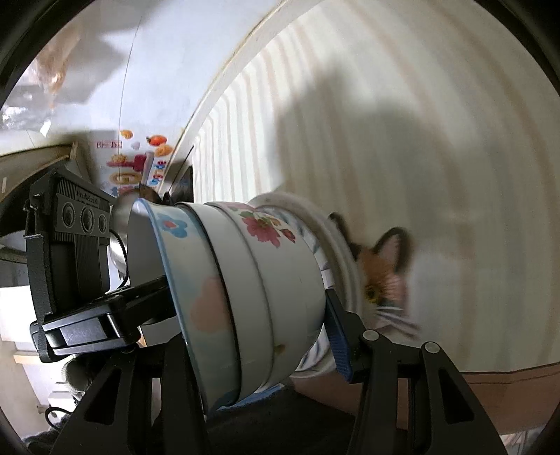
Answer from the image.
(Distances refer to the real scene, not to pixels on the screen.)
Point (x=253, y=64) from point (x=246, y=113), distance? approximately 4.1 in
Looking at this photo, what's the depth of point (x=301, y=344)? approximately 3.8 in
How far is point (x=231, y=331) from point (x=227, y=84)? approximately 18.4 in
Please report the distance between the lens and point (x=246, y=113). approximately 12.7 in
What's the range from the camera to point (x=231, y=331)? approximately 2.8 in
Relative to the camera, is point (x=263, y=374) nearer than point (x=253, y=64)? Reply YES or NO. YES
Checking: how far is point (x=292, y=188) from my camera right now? approximately 9.9 in
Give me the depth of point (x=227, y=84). approximately 14.2 in
